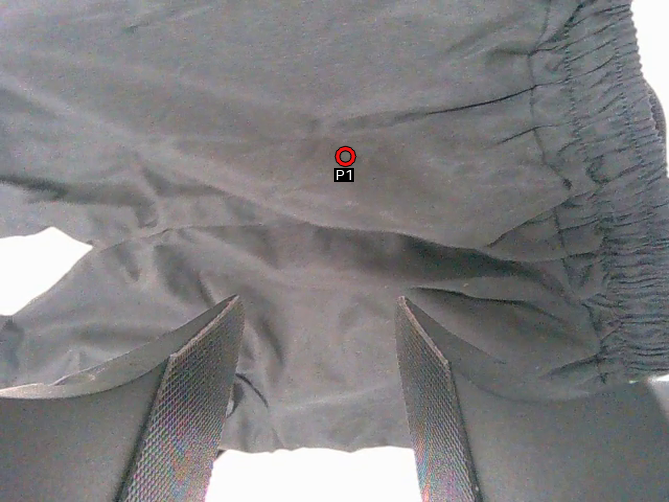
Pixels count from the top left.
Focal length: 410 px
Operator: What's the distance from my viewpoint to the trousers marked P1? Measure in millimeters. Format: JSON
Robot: {"result_mm": 240}
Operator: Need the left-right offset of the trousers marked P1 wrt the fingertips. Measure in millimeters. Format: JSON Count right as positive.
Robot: {"right_mm": 12}
